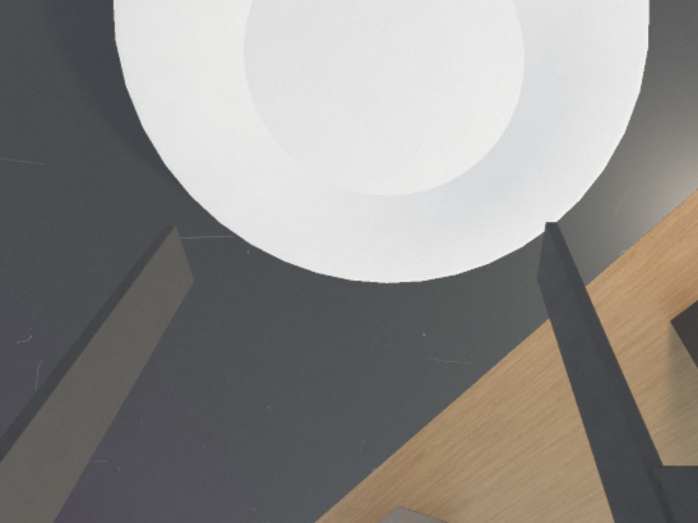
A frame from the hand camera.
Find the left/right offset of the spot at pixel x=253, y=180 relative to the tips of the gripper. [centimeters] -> 7.0 to the left
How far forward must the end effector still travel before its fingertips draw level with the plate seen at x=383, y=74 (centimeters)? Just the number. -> 12.2
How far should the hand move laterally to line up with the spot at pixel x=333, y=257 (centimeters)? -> 3.1 to the left
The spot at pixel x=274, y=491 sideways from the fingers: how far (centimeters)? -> 11.3 to the left
